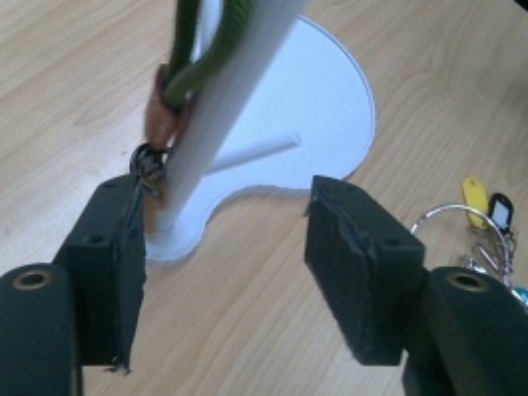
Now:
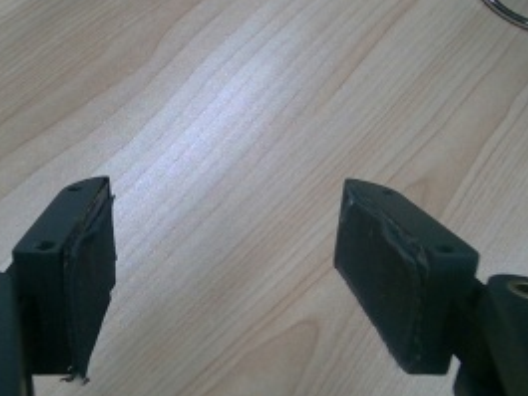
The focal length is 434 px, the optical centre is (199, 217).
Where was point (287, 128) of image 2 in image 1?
out of view
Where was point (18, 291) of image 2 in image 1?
on the gripper
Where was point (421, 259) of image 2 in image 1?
on the gripper
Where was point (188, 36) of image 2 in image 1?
[220, 345]
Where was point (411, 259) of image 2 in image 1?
on the gripper
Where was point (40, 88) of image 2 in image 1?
out of view
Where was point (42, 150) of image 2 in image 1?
out of view
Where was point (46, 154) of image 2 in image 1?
out of view
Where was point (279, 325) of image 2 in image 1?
out of view
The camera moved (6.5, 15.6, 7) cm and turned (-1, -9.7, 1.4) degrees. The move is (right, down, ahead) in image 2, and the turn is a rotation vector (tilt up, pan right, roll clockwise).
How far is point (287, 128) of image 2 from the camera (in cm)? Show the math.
Same point in image 1: out of view, so can't triangulate
Depth by eye ≈ 18.4 cm
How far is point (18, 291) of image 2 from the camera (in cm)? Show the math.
Same point in image 1: it moves with the camera, so can't triangulate
Depth by eye ≈ 7.7 cm
